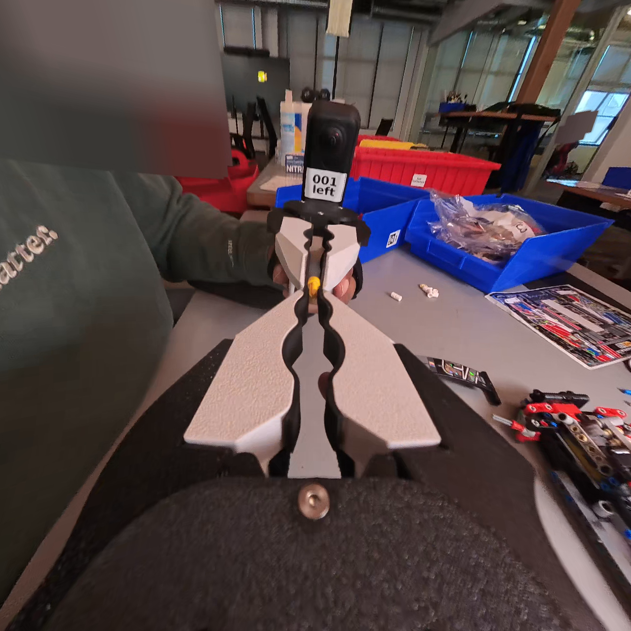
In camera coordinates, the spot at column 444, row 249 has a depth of 46.7cm.
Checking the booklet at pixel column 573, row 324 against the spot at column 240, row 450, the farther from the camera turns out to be the booklet at pixel column 573, row 324.
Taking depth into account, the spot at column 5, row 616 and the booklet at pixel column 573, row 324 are 61.0cm apart.
